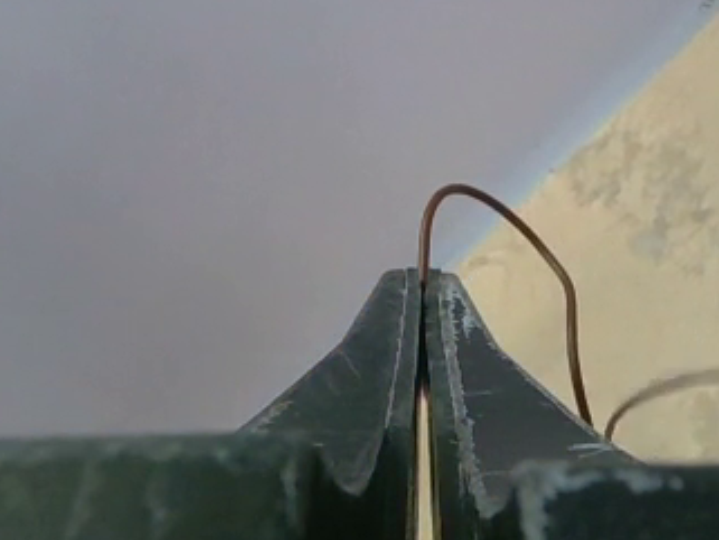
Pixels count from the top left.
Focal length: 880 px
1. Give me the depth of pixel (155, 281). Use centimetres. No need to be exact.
85
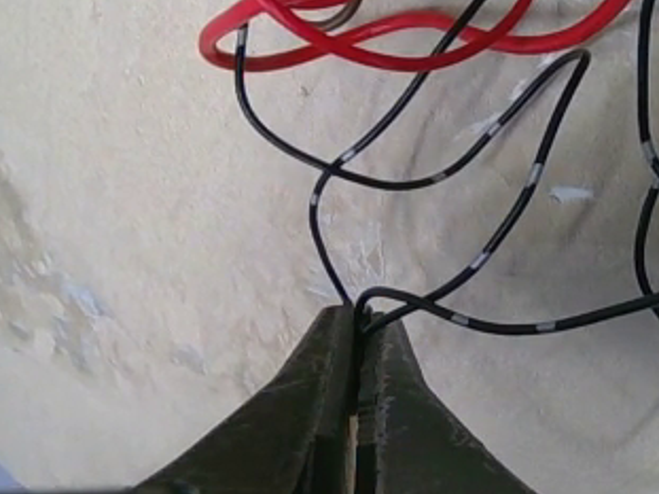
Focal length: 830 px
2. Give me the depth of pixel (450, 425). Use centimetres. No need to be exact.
9
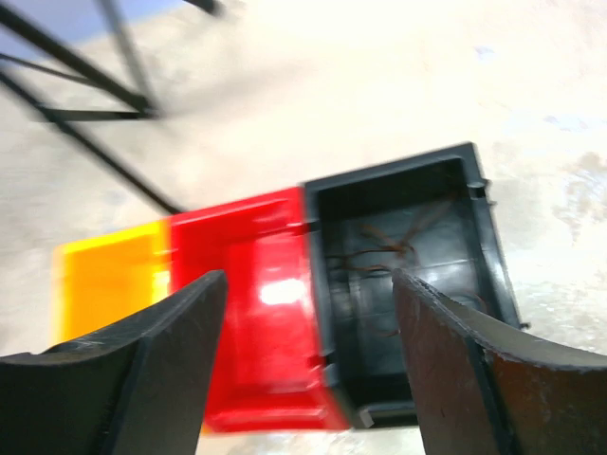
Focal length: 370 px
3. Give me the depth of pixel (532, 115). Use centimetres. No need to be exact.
30
